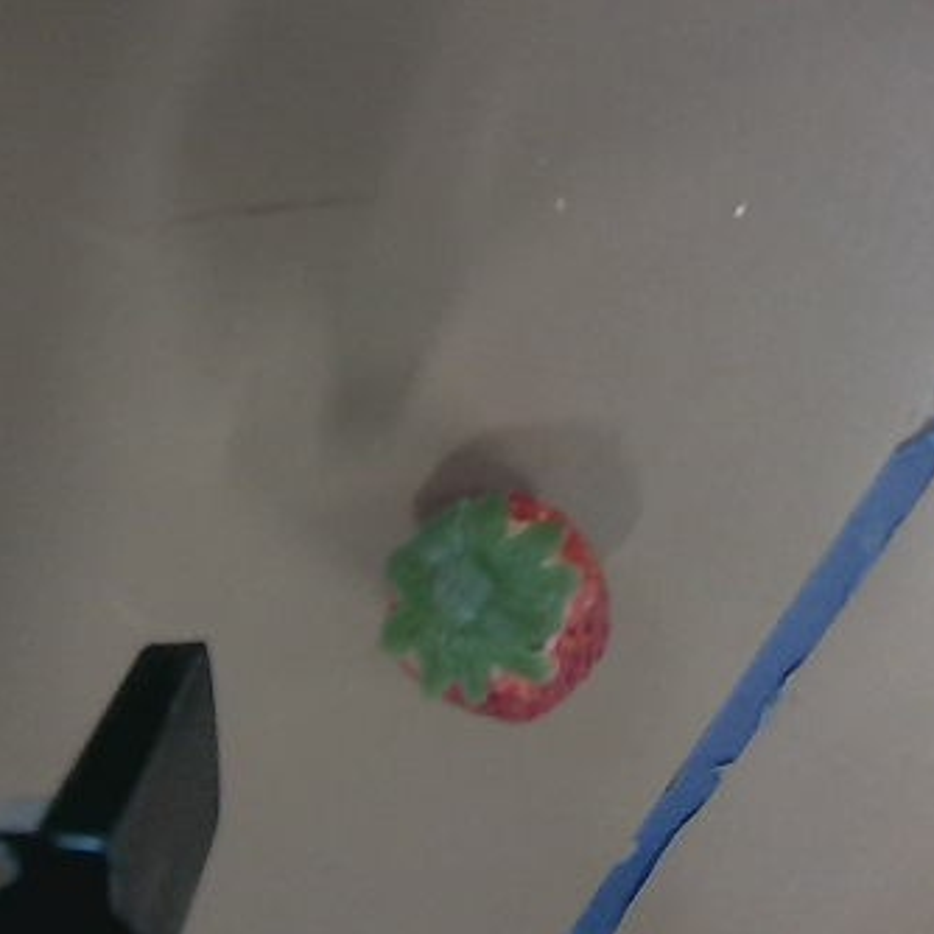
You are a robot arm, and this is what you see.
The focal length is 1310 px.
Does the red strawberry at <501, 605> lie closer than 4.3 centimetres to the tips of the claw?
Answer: yep
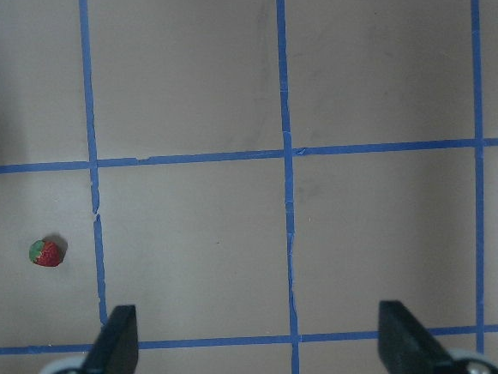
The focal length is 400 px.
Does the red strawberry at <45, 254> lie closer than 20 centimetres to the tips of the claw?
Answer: nope
